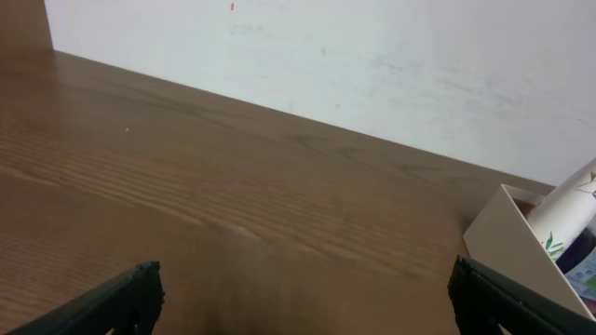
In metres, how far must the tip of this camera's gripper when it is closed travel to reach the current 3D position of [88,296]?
0.055

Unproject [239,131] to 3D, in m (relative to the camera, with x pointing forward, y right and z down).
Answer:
(0.515, -0.105, -0.062)

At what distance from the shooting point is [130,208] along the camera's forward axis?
0.320 metres

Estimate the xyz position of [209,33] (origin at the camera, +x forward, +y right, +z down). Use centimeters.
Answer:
(55.9, -16.9, -25.0)

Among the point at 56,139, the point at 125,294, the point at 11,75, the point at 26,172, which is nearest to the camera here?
the point at 125,294

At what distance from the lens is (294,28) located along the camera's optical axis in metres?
0.538

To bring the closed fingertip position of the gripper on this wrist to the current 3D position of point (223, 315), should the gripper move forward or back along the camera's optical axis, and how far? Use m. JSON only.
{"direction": "forward", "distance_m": 0.154}

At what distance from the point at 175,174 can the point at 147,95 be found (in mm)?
245

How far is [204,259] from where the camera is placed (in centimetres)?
29.1

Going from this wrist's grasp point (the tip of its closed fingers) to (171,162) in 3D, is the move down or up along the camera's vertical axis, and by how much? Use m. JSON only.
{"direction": "up", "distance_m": 0.041}

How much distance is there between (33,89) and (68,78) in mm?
66

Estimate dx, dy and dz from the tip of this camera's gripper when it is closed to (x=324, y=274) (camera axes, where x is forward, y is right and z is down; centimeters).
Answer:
(21.3, 2.5, 7.6)

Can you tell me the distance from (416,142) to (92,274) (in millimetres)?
575

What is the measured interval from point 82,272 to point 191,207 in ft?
0.382

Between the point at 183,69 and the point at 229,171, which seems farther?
the point at 183,69

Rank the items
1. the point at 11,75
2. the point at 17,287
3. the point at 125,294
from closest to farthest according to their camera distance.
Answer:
the point at 125,294 → the point at 17,287 → the point at 11,75

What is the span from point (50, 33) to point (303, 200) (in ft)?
2.022

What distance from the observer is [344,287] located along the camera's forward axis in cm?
30.1

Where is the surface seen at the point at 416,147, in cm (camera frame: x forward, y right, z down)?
(63.0, 24.1, -4.2)

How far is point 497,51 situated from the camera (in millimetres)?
519

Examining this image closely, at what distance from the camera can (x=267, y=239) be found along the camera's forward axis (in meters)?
0.330

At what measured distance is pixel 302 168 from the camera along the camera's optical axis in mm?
465

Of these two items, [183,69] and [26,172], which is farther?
[183,69]

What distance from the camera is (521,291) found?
7.0cm

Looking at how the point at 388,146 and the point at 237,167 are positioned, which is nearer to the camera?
the point at 237,167

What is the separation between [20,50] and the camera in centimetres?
56.1

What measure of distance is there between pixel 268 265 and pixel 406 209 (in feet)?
0.765
